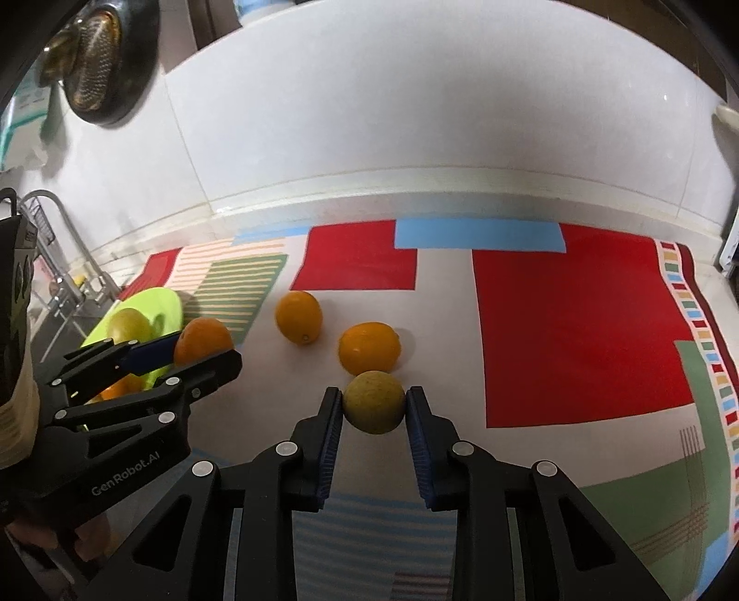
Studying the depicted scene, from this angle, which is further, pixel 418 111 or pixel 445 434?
pixel 418 111

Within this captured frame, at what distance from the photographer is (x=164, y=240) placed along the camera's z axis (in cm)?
32.9

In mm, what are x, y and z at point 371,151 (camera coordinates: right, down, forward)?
(-2, -155, 234)

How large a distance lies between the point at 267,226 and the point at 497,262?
24.0 cm

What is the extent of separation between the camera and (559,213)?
21.9 centimetres

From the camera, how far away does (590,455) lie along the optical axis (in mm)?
106

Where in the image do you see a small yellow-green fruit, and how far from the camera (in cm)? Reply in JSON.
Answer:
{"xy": [374, 401], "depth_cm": 10.6}

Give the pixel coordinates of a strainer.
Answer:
(99, 65)

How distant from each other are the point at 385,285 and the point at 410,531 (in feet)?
0.559

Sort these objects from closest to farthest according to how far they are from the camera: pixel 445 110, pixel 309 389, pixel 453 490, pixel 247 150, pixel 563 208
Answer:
pixel 453 490 → pixel 309 389 → pixel 445 110 → pixel 563 208 → pixel 247 150

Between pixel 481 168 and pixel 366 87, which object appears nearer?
pixel 366 87

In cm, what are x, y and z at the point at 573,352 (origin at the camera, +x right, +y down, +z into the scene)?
(13.0, 2.2, 15.1)

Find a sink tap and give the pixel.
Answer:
[82,245]

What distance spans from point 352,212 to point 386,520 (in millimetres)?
255

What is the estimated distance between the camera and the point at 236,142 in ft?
0.768

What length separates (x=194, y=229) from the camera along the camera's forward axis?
30.9 cm

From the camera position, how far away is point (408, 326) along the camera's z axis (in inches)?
7.50

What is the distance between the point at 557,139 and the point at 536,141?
0.022 meters

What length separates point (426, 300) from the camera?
20.4cm

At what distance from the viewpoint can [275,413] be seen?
0.521 feet
